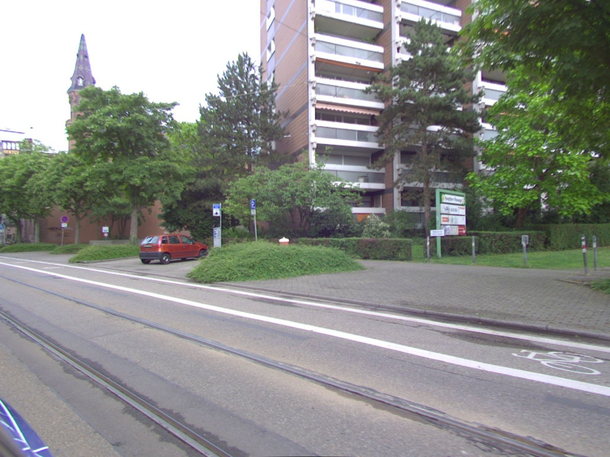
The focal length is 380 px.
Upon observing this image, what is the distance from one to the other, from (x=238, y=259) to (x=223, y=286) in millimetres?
1656

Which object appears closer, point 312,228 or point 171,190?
point 312,228

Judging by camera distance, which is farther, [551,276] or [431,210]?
[431,210]

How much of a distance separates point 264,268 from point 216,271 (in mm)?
1541

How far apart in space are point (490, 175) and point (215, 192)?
19599 mm

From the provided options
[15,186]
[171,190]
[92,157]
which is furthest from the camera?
[15,186]

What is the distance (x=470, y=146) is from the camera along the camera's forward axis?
20.3m

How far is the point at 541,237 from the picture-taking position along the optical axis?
1824 cm

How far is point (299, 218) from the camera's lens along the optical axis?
26613 millimetres

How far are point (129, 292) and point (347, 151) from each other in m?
19.9

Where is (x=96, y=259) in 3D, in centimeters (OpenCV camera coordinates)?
(-1159, 166, 2135)

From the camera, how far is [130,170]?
879 inches

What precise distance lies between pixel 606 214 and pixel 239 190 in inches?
819

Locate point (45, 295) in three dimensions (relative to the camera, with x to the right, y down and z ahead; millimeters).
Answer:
(-6474, 1633, 9633)

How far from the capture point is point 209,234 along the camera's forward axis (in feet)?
90.9

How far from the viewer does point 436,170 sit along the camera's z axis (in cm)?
2135

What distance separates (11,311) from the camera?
7532 millimetres

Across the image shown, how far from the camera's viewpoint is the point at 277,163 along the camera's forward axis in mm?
27872

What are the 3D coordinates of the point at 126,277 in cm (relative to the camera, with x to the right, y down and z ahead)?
(-663, 175, 1422)

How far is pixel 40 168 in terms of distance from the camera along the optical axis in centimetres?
3928

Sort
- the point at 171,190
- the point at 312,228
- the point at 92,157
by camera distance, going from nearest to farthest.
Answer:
1. the point at 312,228
2. the point at 92,157
3. the point at 171,190

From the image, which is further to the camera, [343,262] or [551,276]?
[343,262]

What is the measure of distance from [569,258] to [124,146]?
25094mm
